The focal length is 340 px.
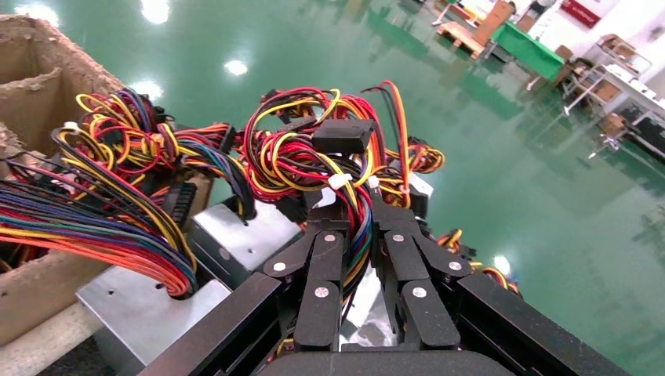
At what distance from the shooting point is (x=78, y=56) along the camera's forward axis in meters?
0.345

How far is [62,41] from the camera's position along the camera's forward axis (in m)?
0.346

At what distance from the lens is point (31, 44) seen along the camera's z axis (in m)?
0.348

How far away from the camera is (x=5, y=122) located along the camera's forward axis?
13.09 inches

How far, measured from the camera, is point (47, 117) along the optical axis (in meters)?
0.371

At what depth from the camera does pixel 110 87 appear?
1.117 ft
